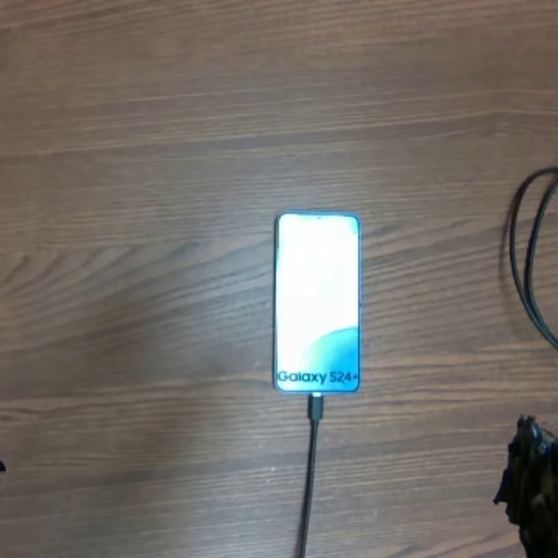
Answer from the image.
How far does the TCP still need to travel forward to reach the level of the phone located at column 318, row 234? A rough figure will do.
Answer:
around 35 centimeters
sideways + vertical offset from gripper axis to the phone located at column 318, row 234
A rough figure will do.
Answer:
right: 7 centimeters, then down: 9 centimeters
